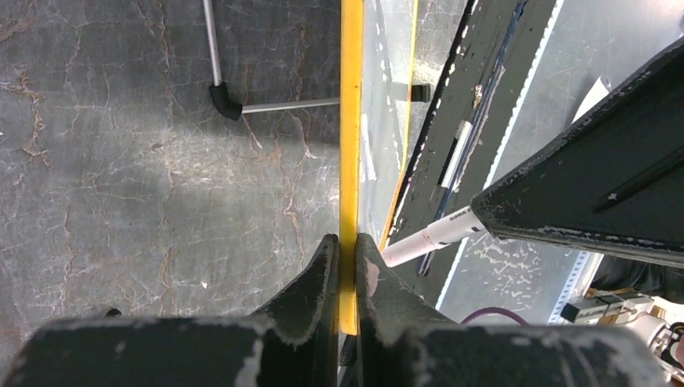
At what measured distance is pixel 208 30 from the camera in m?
0.239

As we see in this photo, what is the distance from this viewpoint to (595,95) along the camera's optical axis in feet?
1.710

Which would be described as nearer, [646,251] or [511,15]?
[646,251]

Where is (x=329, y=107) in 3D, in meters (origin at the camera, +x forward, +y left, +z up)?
(0.305, 0.009, 0.065)

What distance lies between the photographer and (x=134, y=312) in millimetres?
274

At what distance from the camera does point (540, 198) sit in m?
0.124

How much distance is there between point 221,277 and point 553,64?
0.413 meters

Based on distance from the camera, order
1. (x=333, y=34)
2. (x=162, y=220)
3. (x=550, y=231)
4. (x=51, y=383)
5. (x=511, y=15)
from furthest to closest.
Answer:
(x=511, y=15), (x=333, y=34), (x=162, y=220), (x=550, y=231), (x=51, y=383)

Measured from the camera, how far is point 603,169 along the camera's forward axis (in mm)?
114

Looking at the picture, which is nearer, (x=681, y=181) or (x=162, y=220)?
(x=681, y=181)

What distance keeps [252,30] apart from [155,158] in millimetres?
99

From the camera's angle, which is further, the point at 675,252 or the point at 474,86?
the point at 474,86

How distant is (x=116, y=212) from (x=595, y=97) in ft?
1.859

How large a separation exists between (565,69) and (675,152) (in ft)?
1.377

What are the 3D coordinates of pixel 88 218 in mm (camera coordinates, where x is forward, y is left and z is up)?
(239, 149, -15)

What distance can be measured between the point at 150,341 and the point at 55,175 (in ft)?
0.775

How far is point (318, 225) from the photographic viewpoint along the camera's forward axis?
0.337 m

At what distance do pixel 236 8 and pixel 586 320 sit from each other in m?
0.806

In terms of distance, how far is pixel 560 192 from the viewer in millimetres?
121

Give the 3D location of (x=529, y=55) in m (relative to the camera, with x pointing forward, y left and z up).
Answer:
(0.414, -0.197, 0.144)

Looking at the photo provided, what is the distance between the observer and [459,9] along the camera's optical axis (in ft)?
1.126

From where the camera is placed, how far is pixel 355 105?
0.115 meters

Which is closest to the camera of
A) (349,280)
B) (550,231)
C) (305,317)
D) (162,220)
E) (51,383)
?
(51,383)
